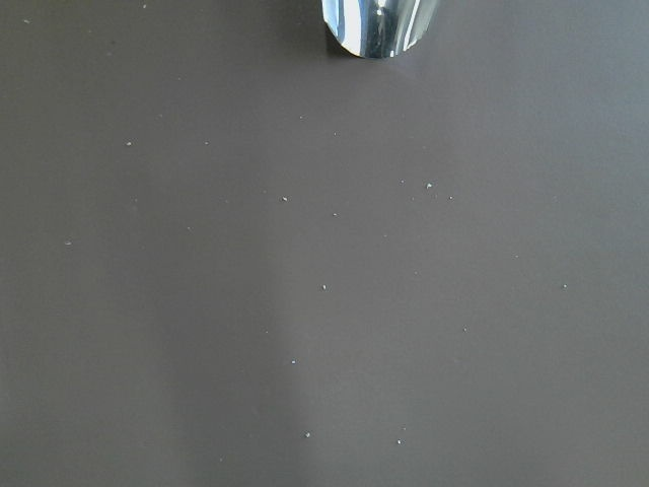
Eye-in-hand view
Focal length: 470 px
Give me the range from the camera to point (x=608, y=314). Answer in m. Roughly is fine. Around 0.35 m.
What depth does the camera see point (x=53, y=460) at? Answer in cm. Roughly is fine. Around 36 cm.
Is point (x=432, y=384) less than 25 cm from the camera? No.
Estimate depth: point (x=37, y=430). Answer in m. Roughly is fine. Around 0.36 m.
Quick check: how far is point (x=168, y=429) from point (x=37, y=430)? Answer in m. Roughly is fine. Around 0.10 m.
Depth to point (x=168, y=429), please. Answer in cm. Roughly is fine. Around 36 cm.
